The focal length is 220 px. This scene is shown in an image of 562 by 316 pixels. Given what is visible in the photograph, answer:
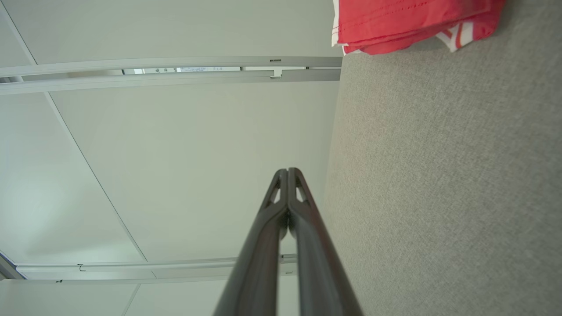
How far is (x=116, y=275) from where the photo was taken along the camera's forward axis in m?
1.189

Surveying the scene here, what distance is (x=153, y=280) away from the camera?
3.992ft

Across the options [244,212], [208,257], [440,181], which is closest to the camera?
[440,181]

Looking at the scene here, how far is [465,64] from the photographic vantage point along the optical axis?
142mm

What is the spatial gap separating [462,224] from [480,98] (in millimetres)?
88

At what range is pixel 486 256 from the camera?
0.454ft

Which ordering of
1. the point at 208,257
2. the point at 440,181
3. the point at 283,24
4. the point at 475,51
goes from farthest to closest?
the point at 208,257 → the point at 283,24 → the point at 440,181 → the point at 475,51

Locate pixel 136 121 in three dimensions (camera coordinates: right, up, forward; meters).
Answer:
(-0.498, 0.126, 0.749)

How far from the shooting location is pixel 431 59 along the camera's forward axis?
17.0cm

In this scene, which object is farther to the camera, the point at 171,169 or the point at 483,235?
the point at 171,169

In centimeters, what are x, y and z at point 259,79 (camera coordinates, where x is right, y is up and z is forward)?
(-6.6, 25.3, 70.6)

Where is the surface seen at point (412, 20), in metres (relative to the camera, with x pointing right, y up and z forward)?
(0.082, 0.085, 0.131)

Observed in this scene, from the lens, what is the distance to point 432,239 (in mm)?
182

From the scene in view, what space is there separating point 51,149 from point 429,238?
3.765 feet

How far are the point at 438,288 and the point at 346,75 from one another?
31.2cm

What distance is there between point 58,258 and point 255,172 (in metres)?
1.215

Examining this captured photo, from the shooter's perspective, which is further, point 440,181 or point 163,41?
point 163,41

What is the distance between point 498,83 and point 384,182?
0.147 meters

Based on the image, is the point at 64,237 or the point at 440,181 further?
the point at 64,237

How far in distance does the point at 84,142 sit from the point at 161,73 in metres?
0.426

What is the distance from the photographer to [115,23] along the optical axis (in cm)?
59.8

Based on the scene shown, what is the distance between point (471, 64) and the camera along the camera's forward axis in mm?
138

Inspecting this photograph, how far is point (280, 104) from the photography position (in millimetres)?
755
